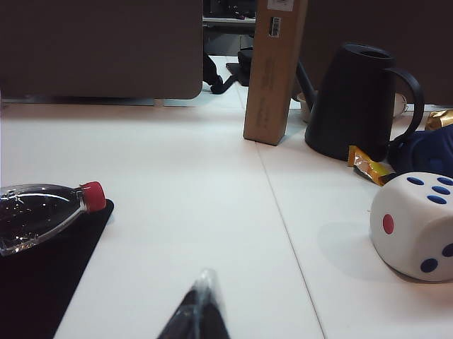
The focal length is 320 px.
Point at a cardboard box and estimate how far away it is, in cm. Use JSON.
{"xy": [280, 18], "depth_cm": 49.1}
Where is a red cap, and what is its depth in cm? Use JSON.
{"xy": [93, 193], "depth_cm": 34.5}
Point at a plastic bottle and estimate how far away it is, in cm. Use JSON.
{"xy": [37, 211], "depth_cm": 31.3}
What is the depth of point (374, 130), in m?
0.514
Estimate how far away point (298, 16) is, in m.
0.483
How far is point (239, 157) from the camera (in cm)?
53.8
